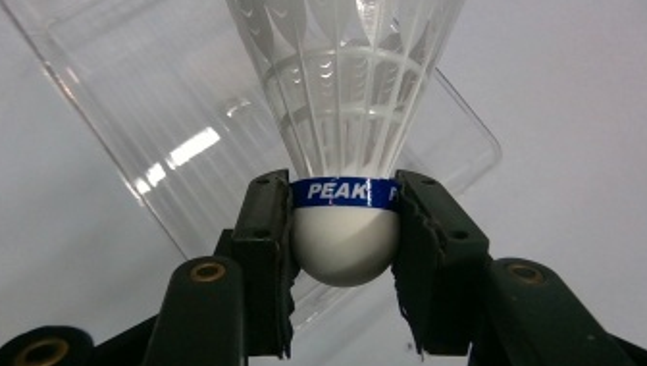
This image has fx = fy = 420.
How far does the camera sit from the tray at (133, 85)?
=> 27.4 centimeters.
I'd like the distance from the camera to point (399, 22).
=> 8.8 centimeters.
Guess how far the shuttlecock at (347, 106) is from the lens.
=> 9.1 centimeters.
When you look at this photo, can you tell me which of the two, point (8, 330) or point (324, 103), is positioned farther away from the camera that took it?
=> Point (8, 330).
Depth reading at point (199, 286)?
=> 6.7 centimeters.
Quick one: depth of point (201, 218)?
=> 26.0 centimeters.
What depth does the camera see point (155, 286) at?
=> 24.8 centimeters.
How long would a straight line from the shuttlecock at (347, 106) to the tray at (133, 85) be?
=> 23.1 centimeters.
